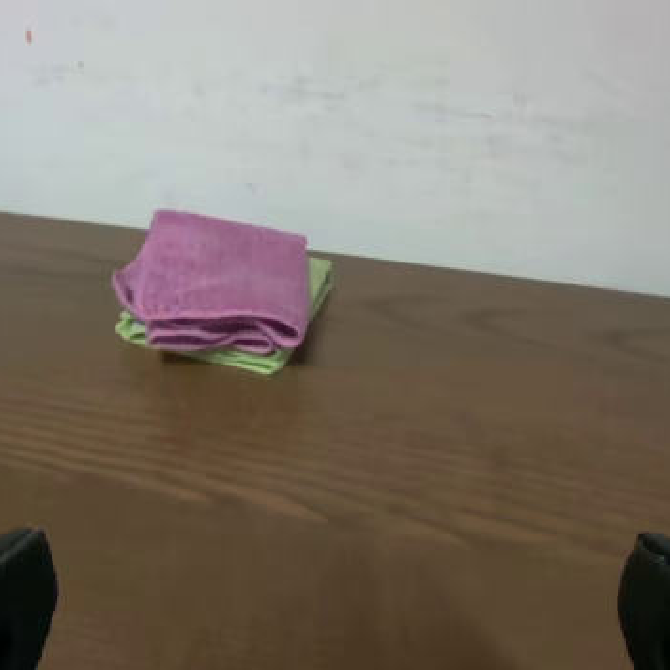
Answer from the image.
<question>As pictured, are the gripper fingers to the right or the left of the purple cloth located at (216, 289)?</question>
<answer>right</answer>
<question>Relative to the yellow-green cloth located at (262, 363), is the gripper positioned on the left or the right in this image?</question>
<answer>right</answer>
